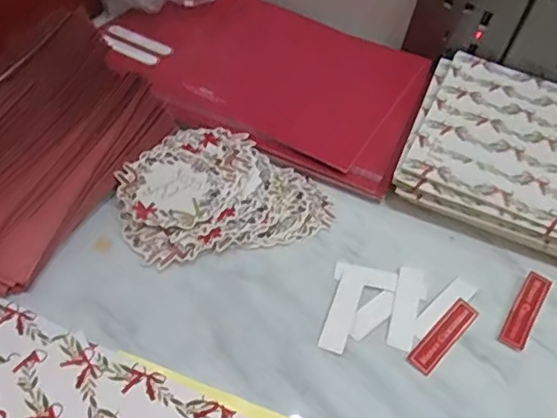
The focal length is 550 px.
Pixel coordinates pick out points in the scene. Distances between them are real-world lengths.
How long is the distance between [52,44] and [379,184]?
251 millimetres

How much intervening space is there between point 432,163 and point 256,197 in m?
0.12

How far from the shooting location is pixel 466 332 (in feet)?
1.12

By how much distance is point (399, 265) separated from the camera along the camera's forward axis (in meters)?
0.37

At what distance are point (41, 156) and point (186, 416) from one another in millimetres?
187

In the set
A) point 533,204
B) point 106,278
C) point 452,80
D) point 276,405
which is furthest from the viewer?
point 452,80

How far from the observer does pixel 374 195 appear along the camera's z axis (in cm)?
40.3

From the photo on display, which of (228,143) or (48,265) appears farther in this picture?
(228,143)

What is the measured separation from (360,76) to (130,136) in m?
0.29

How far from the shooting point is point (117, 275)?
0.34 metres

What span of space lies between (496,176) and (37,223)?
0.31 meters

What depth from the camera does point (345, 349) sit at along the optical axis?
1.054 feet

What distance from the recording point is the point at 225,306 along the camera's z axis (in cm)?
33.0

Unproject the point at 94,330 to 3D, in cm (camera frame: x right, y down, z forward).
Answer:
(-10.6, 7.0, 30.5)

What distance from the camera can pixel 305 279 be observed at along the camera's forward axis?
0.35 m

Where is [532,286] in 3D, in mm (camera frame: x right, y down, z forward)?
(162, 50, 365)

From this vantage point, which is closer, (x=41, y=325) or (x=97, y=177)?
(x=41, y=325)

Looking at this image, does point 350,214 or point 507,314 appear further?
point 350,214

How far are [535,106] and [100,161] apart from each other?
13.44 inches

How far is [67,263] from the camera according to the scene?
1.110 ft

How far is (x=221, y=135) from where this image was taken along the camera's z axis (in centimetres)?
41.2

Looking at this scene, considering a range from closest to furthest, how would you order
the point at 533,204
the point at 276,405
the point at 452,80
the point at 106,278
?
the point at 276,405
the point at 106,278
the point at 533,204
the point at 452,80

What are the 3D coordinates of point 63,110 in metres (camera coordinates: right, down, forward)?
(-0.144, -0.065, 0.360)
